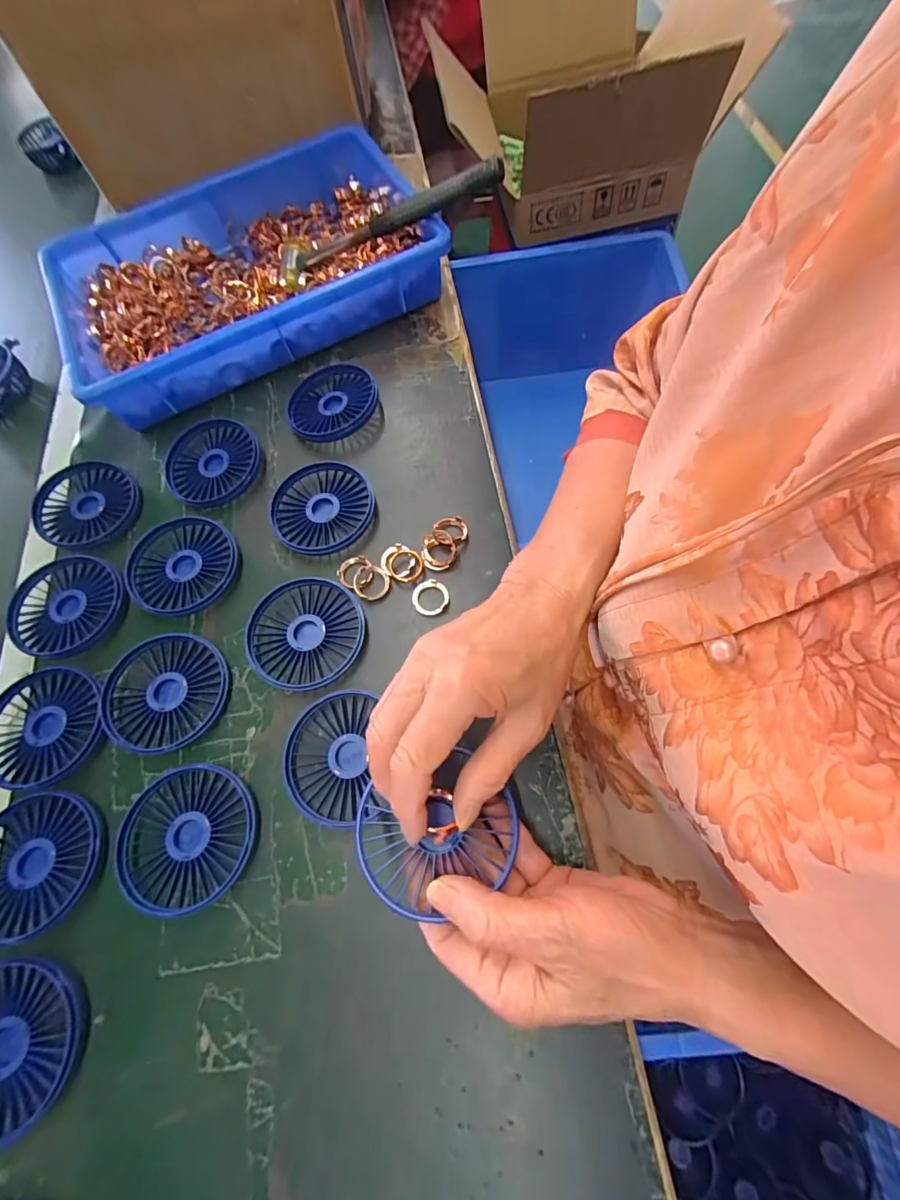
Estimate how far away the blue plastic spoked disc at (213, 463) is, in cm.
42.6
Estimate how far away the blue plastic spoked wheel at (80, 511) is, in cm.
42.3
